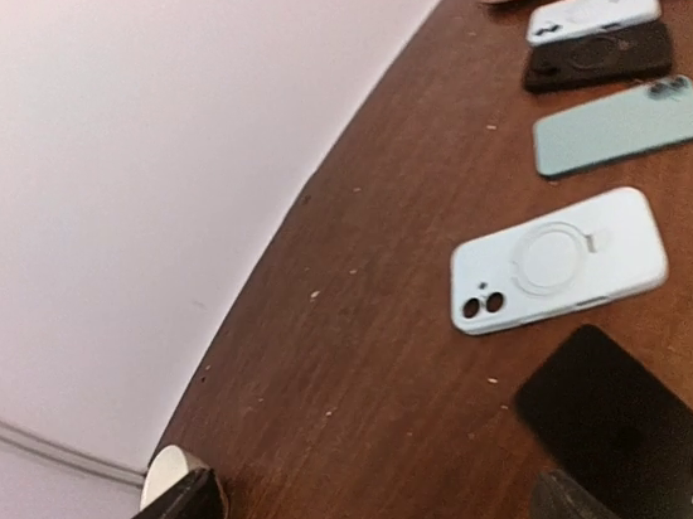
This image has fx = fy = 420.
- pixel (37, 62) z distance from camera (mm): 420
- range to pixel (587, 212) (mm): 255
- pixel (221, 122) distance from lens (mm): 566
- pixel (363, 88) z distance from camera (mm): 666
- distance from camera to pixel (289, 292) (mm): 495
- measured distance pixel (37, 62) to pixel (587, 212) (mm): 638
